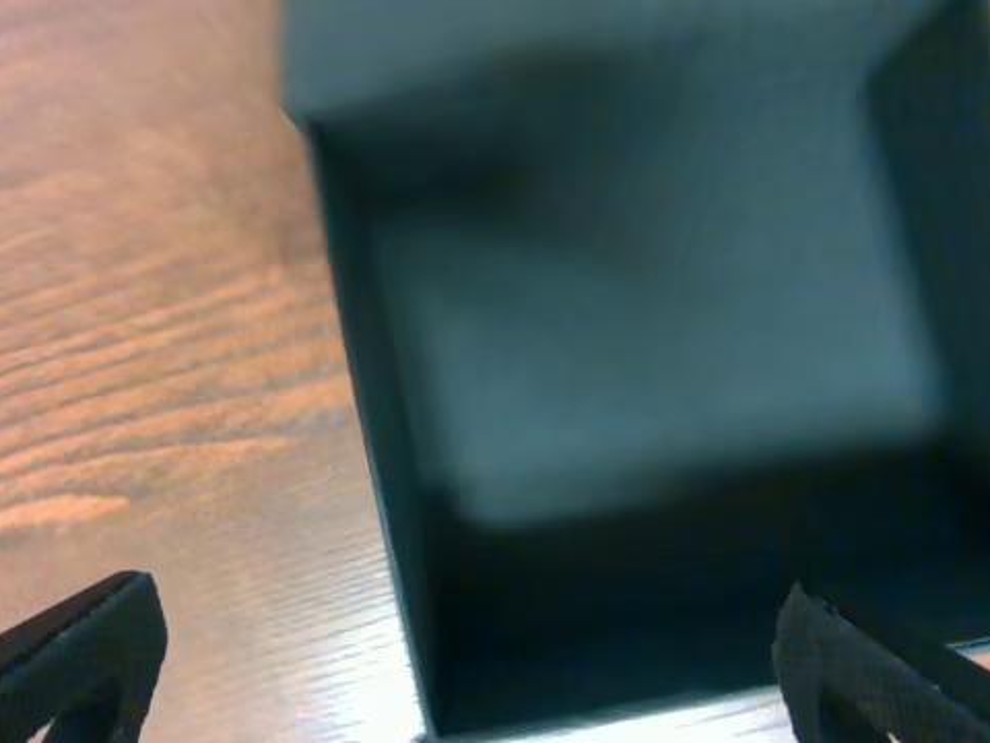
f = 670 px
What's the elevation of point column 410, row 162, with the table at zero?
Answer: roughly 1.7 cm
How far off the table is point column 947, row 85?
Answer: roughly 4.4 cm
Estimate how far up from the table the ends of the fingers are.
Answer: roughly 16.2 cm
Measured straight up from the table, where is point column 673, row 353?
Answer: roughly 0.0 cm
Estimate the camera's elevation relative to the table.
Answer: roughly 25.8 cm
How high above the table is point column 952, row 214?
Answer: roughly 3.1 cm
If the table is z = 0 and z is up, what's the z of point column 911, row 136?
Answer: roughly 2.3 cm
